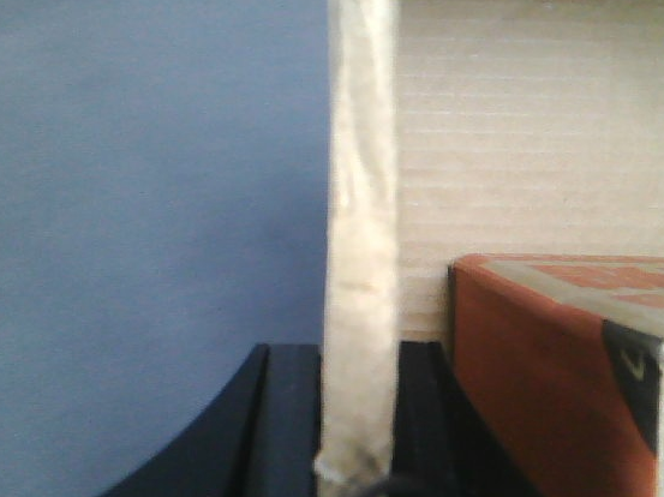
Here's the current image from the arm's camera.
| the surface at (593, 487) to the surface at (150, 253) straight line | 439 millimetres |
| the surface at (150, 253) farther than the surface at (568, 348) by | 372 millimetres |
| farther target (the surface at (662, 297), the surface at (328, 369)) | The surface at (662, 297) |
| distance from camera to the surface at (380, 258) | 91 millimetres |
| closer: the surface at (312, 418) or the surface at (593, 487) | The surface at (312, 418) |
